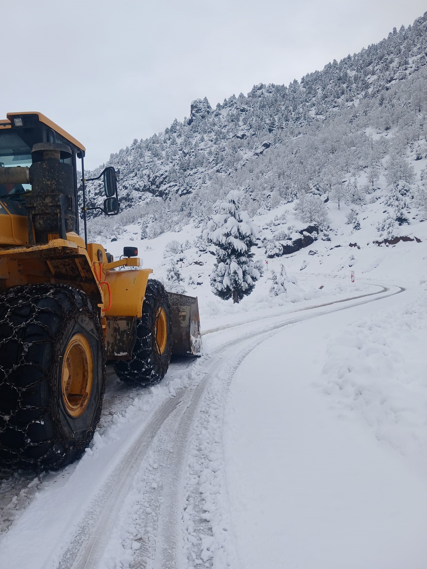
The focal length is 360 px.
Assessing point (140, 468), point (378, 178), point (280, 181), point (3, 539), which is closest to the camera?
point (3, 539)

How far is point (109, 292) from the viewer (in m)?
4.41

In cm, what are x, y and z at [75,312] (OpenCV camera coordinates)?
(-113, 23, 293)

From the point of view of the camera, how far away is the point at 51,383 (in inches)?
101

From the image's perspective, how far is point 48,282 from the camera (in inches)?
137

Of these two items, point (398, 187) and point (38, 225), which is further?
point (398, 187)

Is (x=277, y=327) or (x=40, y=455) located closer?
(x=40, y=455)

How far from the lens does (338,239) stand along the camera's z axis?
47966 mm

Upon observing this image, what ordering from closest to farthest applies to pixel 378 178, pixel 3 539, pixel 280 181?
pixel 3 539 → pixel 378 178 → pixel 280 181

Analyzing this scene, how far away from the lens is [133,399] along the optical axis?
4628 millimetres

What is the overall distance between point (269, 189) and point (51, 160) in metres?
74.0

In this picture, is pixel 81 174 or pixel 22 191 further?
pixel 81 174

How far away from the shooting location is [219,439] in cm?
352

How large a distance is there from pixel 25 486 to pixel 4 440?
1.67 ft

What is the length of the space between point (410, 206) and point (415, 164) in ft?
53.0

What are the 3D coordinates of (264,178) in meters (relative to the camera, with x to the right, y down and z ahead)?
(11.31, -23.59, 78.67)

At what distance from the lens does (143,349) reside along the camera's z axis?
15.8 feet

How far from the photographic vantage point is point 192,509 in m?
2.54

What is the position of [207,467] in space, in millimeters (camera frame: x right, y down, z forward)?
(-52, 1542, 3036)

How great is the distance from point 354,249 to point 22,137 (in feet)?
143

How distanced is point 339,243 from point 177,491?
47.1 meters

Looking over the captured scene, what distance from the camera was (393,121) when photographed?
75.5 m

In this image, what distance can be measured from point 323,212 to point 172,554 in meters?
54.0
